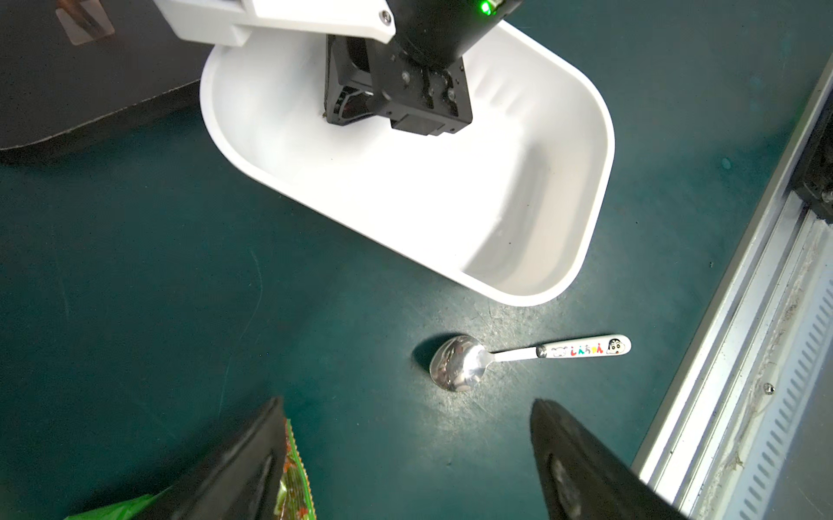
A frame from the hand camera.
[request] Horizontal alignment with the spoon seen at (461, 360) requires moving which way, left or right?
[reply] right
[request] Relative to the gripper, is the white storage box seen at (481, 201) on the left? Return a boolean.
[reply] False
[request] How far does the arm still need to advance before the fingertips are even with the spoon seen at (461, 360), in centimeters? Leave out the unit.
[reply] 8.7
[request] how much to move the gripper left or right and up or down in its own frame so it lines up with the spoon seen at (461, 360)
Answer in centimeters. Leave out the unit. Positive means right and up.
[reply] 3.4, -6.6
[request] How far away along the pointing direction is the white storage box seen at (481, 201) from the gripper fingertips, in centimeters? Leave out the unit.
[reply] 17.2
